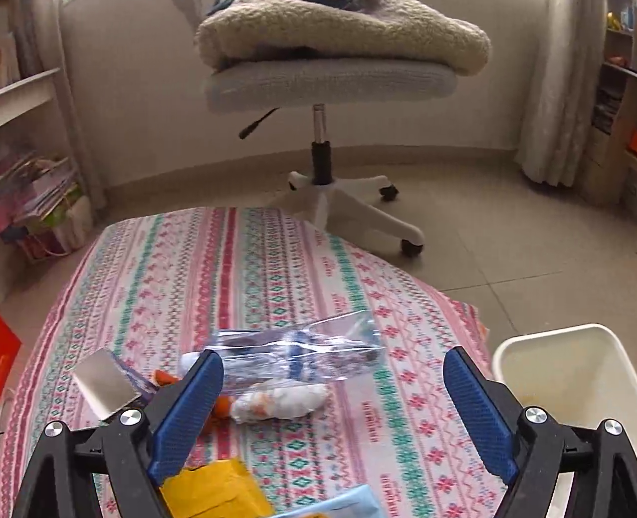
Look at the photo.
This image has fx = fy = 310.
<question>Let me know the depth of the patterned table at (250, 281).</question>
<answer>Approximately 397 mm</answer>
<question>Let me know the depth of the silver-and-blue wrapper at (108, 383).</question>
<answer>Approximately 175 mm</answer>
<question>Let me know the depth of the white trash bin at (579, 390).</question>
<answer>Approximately 302 mm</answer>
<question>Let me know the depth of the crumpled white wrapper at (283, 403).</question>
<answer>Approximately 246 mm</answer>
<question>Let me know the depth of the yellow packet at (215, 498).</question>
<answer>Approximately 182 mm</answer>
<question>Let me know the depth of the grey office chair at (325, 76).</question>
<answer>Approximately 409 mm</answer>
